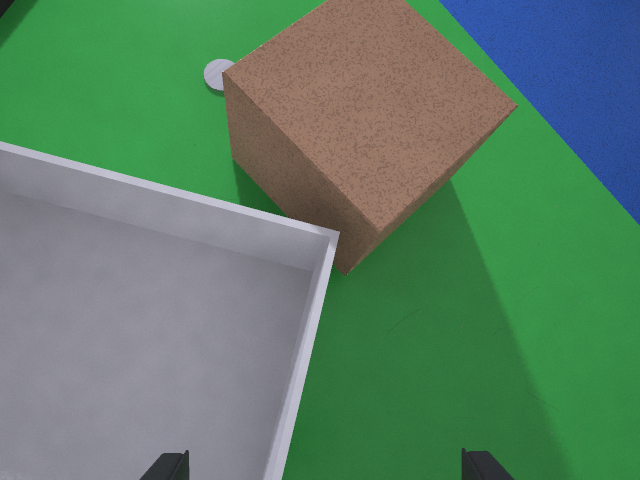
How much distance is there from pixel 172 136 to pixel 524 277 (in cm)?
22.8

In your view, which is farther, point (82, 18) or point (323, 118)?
point (82, 18)

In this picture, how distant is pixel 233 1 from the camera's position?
31.8 centimetres

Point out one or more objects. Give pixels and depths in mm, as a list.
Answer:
- coin [215, 73]: 298 mm
- box [357, 118]: 208 mm
- bin [148, 325]: 249 mm

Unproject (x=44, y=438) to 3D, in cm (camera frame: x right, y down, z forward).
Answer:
(-13.2, 9.5, 22.8)

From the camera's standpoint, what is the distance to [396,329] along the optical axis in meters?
0.27

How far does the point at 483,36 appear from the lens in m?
1.28

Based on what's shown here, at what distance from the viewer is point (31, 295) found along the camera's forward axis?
0.808ft

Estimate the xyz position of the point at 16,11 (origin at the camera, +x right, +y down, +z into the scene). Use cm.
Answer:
(-18.9, -14.2, 29.6)

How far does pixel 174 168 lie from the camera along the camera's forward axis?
0.916 feet

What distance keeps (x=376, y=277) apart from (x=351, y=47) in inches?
4.93

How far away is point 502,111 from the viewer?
21.8 cm

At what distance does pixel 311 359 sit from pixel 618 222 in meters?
0.22

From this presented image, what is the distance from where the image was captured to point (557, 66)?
128.3 centimetres

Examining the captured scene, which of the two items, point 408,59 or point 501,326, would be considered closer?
point 408,59

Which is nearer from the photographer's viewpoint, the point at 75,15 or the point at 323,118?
the point at 323,118

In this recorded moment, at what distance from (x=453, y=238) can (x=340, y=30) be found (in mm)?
138

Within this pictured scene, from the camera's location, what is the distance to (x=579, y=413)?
0.876 ft
